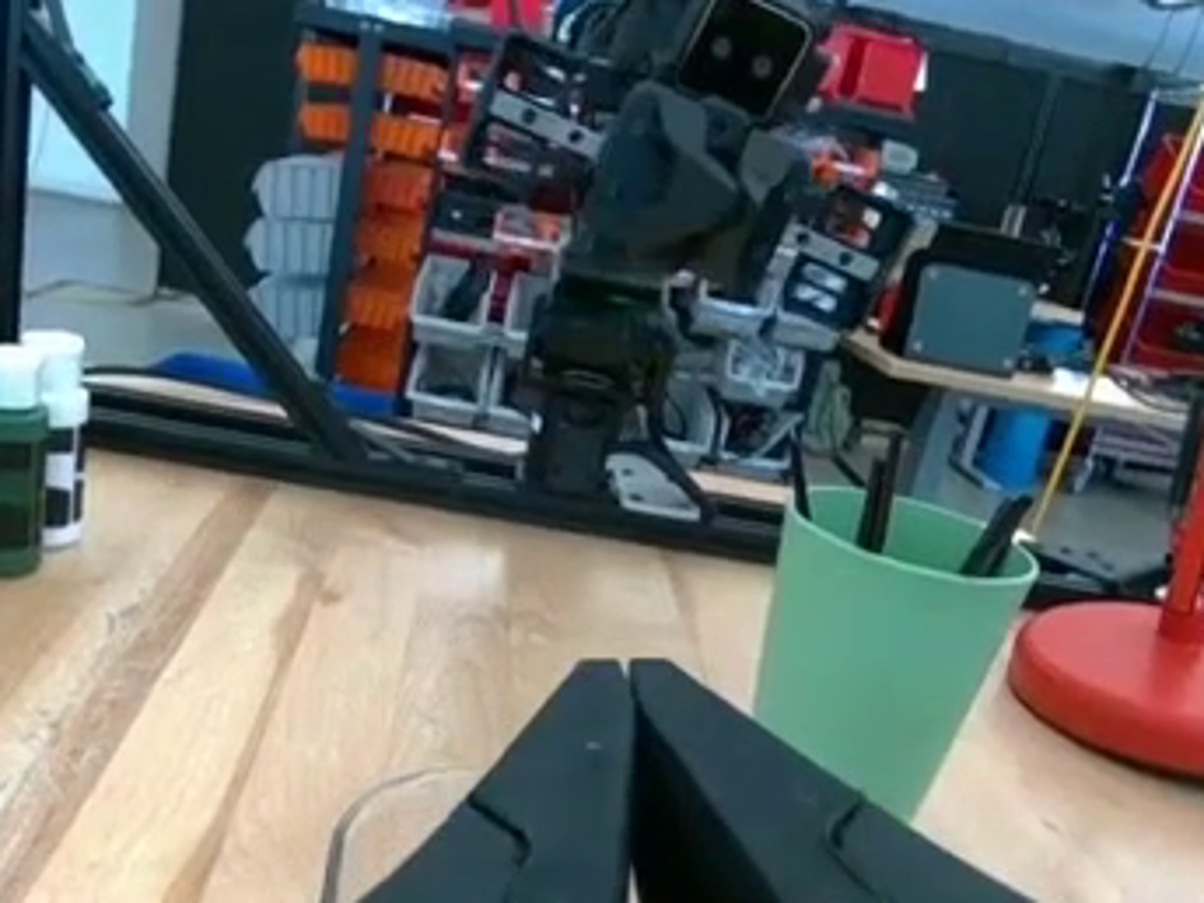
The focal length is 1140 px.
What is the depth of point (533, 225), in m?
2.33
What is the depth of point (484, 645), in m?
0.53
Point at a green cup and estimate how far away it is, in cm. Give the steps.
Position in the image: (890, 628)
Opposite edges: (775, 588), (978, 689)
Span in pixels = sqrt((978 - 775)^2 + (689 - 588)^2) = 227 px
True span: about 7.4 cm
Depth = focal length * true span / span in pixels = 1140 * 7.4 / 227 = 37.2 cm
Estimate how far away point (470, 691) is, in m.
0.48
